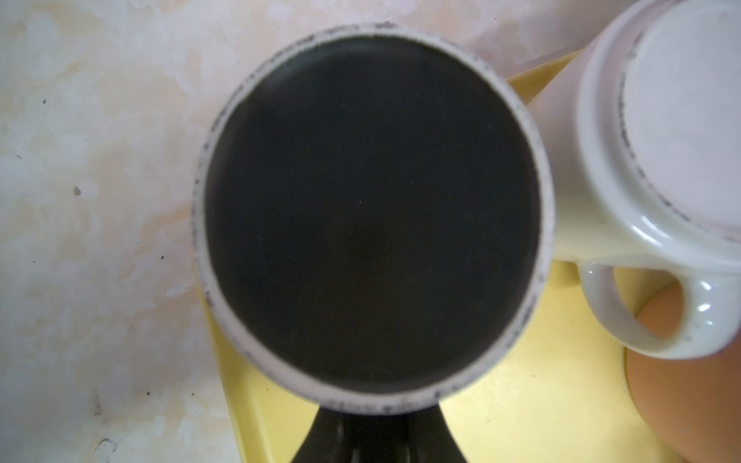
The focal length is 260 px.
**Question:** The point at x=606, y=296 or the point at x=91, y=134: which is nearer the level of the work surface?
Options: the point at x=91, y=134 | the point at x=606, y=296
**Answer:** the point at x=91, y=134

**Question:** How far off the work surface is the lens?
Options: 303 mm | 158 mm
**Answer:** 158 mm

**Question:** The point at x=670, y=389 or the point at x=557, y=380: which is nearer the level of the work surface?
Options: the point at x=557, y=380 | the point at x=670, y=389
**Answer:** the point at x=557, y=380

